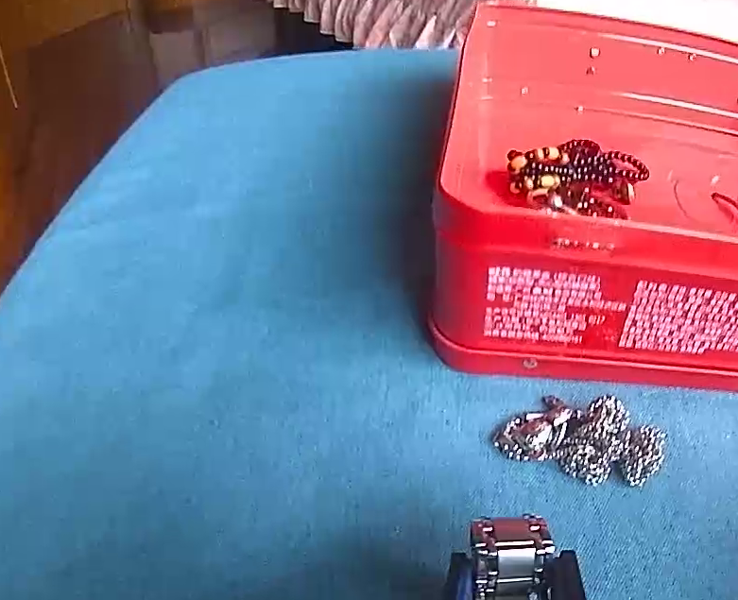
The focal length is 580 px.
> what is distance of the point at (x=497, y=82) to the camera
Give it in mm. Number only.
340
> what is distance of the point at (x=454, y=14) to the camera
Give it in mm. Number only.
959
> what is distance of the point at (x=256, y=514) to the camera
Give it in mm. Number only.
166
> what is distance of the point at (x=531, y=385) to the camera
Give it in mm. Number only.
189
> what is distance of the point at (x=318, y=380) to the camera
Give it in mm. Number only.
201
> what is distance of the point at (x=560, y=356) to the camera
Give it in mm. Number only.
181
